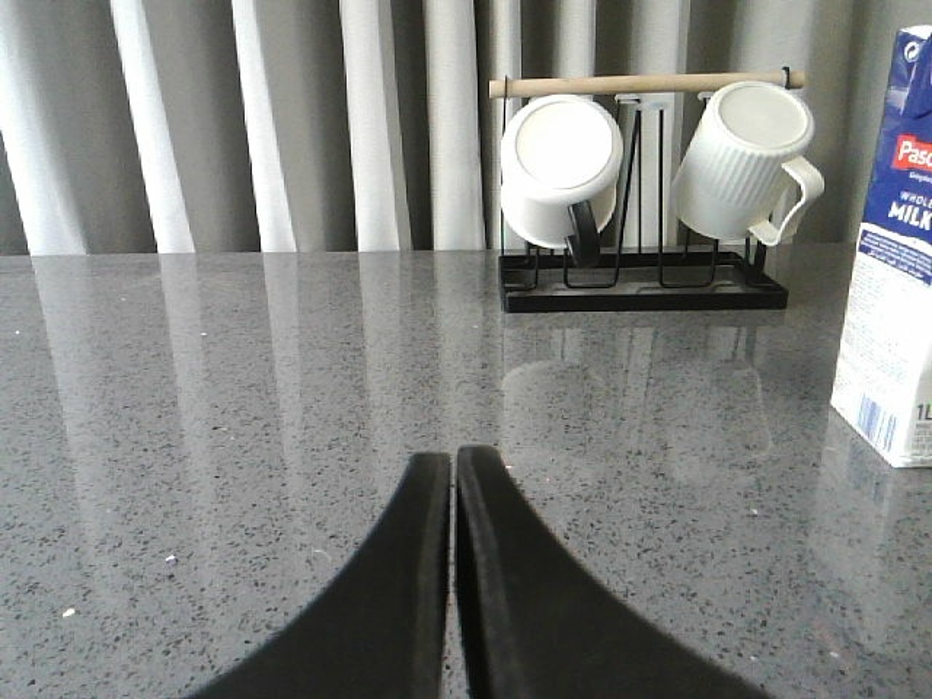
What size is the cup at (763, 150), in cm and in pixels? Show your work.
Physical span ~ 11.4 cm
Opposite edges: (724, 239), (788, 94)
Apparent span = sqrt((788 - 724)**2 + (239 - 94)**2) = 158 px
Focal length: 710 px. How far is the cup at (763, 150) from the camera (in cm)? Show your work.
Depth = focal length * physical span / apparent span = 710 * 11.4 / 158 = 51.2 cm
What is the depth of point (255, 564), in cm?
29.5
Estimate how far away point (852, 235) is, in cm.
77.8
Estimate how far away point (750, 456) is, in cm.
36.3
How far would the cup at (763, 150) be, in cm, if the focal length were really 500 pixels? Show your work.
Depth = focal length * physical span / apparent span = 500 * 11.4 / 158 = 36.1 cm
